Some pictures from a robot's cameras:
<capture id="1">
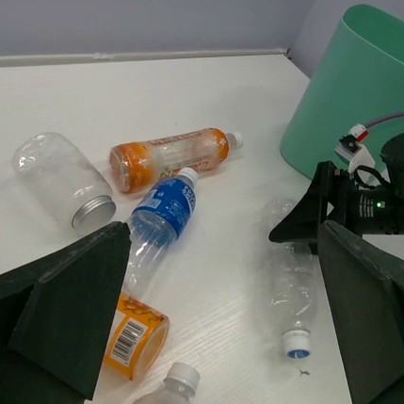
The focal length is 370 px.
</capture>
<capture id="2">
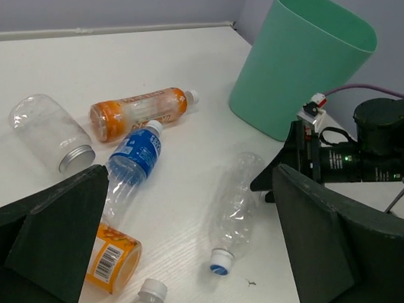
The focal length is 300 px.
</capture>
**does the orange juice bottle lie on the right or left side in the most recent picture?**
left

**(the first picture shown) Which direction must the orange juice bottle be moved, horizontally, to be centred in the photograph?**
right

